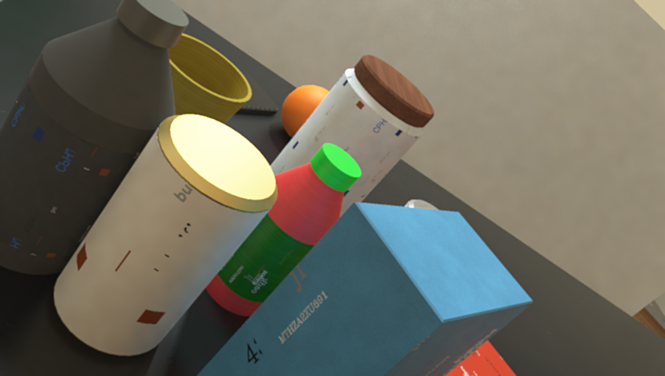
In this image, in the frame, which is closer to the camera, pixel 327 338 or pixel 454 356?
pixel 327 338

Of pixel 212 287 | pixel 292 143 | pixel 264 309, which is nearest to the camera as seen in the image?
pixel 264 309

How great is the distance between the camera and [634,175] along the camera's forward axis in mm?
1075

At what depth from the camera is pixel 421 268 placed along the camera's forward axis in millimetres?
246

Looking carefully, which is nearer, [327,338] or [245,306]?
[327,338]

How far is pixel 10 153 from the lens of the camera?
28.6cm

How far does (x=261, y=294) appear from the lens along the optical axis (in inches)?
15.45

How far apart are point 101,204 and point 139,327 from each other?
66 mm

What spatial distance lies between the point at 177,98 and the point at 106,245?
0.538 ft

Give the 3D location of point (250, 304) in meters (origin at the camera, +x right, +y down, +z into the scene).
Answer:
(-0.055, 0.078, 0.396)

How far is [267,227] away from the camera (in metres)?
0.369

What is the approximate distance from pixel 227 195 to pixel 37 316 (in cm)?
12.7

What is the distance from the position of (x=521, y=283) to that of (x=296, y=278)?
0.608 m

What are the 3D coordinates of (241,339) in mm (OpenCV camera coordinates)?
(-44, 73, 288)

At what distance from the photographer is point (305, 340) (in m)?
0.264

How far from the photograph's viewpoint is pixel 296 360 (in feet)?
0.872

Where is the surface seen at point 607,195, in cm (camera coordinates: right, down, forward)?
(50.6, 1.4, 109.7)

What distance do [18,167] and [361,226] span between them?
168mm

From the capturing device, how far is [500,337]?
0.639 metres

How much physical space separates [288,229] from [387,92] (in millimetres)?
152

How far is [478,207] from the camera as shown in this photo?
1102 millimetres

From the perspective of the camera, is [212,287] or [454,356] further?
[212,287]

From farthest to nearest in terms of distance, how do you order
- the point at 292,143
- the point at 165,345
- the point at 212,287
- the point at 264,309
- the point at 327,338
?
the point at 292,143, the point at 212,287, the point at 165,345, the point at 264,309, the point at 327,338
